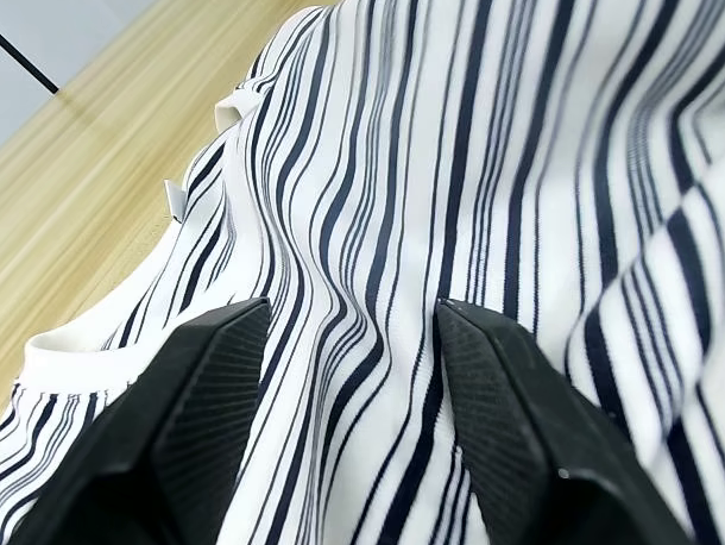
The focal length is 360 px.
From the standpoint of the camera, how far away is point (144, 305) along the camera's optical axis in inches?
7.06

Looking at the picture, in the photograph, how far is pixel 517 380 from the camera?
5.9 cm

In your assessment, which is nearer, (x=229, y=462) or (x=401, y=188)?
(x=229, y=462)

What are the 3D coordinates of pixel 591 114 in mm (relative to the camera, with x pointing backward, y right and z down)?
(-94, 58, -40)

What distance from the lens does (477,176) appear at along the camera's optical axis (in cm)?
11.0

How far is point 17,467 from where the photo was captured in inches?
6.03

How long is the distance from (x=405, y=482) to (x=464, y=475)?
0.014 metres

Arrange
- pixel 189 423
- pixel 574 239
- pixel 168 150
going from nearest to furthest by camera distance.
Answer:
1. pixel 189 423
2. pixel 574 239
3. pixel 168 150

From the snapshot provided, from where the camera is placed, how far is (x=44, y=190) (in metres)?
0.317

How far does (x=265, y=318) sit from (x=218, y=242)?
0.101 metres

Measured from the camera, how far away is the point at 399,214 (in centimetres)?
12.3

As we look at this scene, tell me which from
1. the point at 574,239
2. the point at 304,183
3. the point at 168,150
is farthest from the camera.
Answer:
the point at 168,150

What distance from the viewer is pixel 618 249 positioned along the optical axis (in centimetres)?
8.5

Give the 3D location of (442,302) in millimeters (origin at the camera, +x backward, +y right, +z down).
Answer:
(-83, 19, 7)

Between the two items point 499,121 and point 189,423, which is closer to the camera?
point 189,423

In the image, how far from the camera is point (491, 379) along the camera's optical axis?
6.4 centimetres

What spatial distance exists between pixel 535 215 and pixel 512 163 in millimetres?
17

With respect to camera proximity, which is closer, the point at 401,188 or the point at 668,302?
the point at 668,302

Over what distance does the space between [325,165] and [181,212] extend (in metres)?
0.102

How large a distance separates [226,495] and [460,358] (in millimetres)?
55

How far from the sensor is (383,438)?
9.0 centimetres

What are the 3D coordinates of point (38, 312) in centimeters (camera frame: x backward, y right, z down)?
(-21.6, -19.5, 2.4)

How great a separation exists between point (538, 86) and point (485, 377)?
7.7 cm
